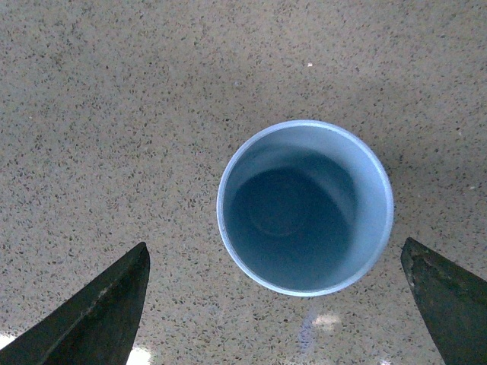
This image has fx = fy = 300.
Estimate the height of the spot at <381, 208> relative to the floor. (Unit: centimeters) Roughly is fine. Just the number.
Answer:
10
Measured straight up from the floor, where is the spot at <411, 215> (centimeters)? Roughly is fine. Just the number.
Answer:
0
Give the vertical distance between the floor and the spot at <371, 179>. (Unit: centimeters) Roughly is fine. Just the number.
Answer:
10
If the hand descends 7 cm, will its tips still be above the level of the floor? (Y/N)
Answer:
Y.
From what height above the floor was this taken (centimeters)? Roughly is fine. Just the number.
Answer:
24
